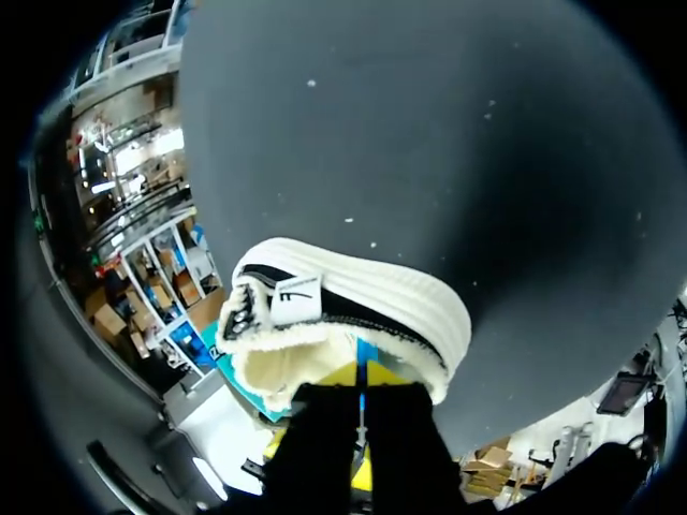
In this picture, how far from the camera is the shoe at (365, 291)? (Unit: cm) approximately 12.4 centimeters
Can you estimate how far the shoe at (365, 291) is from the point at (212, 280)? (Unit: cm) approximately 303.6 centimeters
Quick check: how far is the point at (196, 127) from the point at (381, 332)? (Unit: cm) approximately 40.0 centimeters
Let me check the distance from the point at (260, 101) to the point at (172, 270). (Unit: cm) approximately 295.9 centimeters
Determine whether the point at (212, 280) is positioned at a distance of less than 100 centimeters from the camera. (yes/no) no
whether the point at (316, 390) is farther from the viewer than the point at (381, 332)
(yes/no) no
